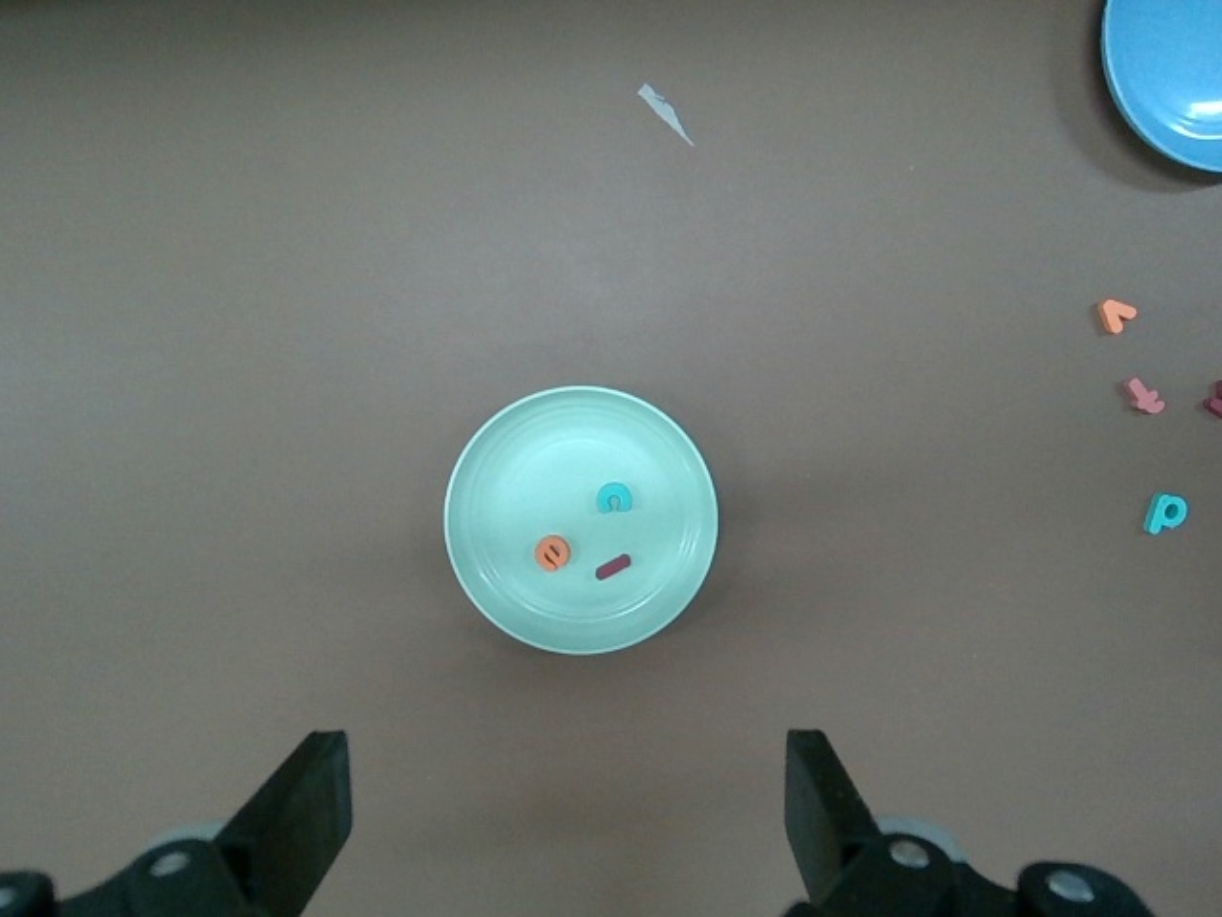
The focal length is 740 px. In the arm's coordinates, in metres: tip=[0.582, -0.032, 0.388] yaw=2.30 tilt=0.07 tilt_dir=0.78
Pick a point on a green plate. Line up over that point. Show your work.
Green plate: at (495, 575)
Where the gripper would land: (601, 470)
Offset right in the picture ~ -0.079 m
Offset up in the picture ~ -0.075 m
Picture right, in the arm's axes = (cos(yaw), sin(yaw)) = (cos(2.30), sin(2.30)) = (-0.666, 0.746)
Picture up, in the arm's axes = (-sin(yaw), cos(yaw)) = (-0.746, -0.666)
Move = offset right * picture right + offset up * picture up = -0.079 * (-0.666, 0.746) + (-0.075) * (-0.746, -0.666) = (0.109, -0.009) m
New position = tip + move = (0.582, -0.032) + (0.109, -0.009) = (0.691, -0.041) m
Distance to move = sqrt(0.109**2 + (-0.009)**2) = 0.109 m
Lined up already (within 0.02 m)? 0.109 >= 0.02, so no
